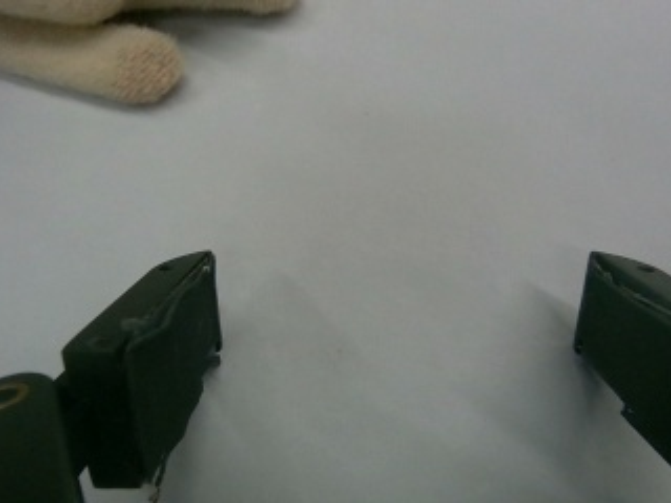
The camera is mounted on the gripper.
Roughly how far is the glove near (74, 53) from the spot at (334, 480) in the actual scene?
approx. 14.1 cm
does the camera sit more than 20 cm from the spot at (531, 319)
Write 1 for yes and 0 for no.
0
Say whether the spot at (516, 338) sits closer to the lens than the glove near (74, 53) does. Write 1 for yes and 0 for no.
1
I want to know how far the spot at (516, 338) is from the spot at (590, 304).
approx. 2.1 cm
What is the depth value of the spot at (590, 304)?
approx. 8.3 cm
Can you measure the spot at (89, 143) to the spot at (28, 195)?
approx. 2.1 cm
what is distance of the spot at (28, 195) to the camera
approx. 11.5 cm
